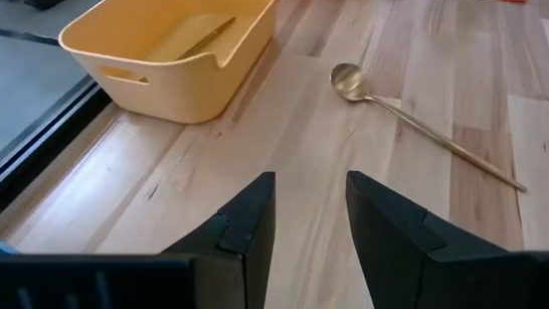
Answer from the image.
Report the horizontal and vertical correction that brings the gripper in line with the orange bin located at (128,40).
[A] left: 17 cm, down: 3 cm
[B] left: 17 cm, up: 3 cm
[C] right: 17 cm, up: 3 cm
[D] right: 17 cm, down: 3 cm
B

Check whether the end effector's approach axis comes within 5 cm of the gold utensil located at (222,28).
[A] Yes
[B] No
B

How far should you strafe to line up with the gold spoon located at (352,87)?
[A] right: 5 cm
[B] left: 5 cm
A

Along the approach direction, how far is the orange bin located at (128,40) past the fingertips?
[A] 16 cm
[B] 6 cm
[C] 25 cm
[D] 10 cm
C

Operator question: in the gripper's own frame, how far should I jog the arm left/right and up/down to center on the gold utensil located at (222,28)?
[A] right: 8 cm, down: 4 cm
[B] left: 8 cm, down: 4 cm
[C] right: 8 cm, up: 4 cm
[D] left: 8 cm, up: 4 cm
D

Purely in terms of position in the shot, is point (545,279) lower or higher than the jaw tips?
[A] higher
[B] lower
B

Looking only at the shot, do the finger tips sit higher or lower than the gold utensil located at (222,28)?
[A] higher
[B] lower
B

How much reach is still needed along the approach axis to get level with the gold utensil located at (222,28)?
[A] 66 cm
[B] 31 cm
B

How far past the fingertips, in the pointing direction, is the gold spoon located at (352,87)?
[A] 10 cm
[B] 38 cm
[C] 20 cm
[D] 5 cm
C

